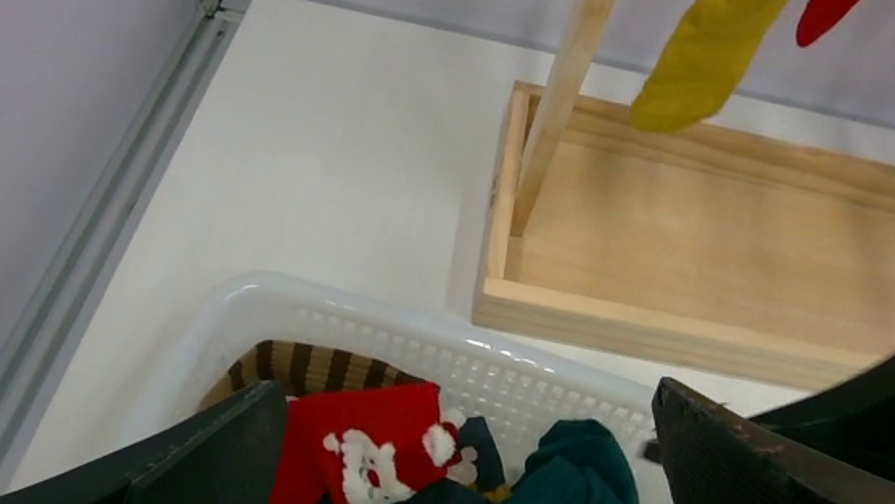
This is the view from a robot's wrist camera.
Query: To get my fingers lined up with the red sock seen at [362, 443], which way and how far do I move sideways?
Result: My estimate is 0.06 metres left.
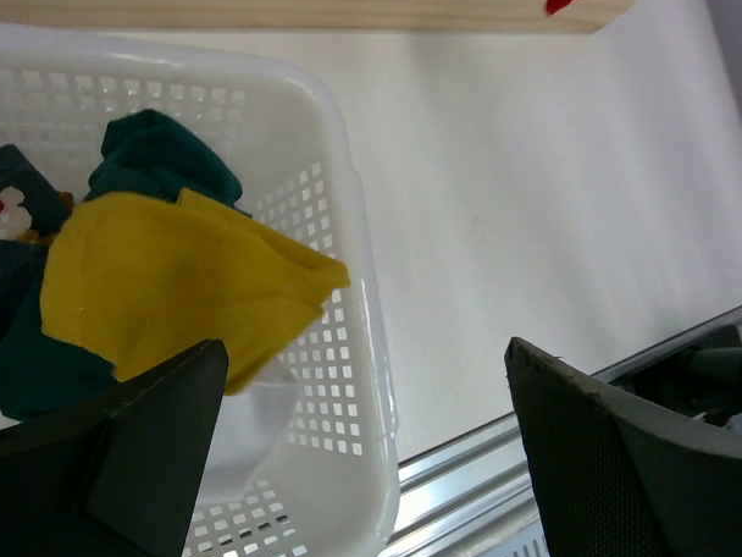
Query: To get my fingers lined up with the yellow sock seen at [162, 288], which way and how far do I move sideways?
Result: My estimate is 0.07 metres left.
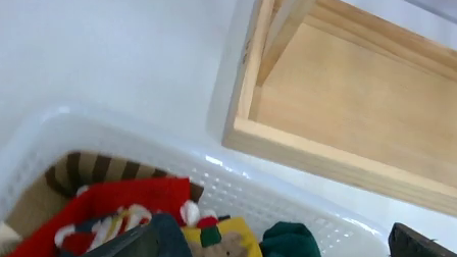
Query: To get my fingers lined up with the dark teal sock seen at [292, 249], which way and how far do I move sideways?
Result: My estimate is 0.02 metres right.
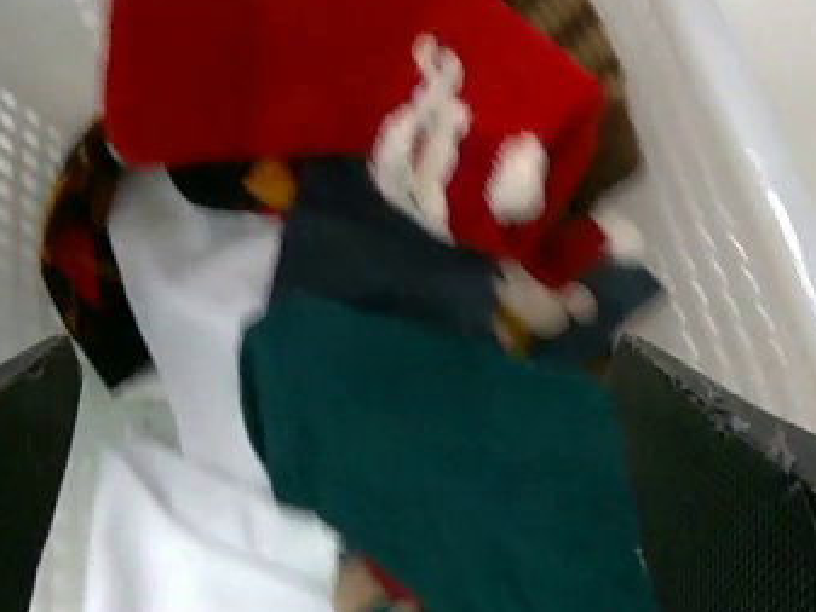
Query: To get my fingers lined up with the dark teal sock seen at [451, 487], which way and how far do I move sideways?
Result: My estimate is 0.03 metres right.
